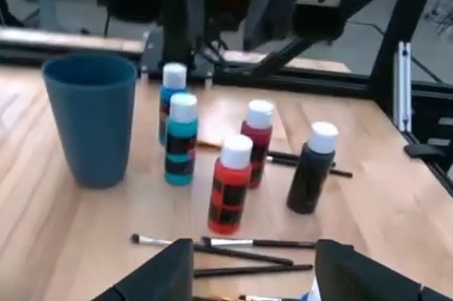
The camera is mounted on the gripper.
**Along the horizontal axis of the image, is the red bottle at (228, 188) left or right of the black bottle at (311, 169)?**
Left

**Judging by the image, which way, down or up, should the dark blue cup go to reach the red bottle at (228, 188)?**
Down

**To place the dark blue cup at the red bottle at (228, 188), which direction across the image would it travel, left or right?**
Right

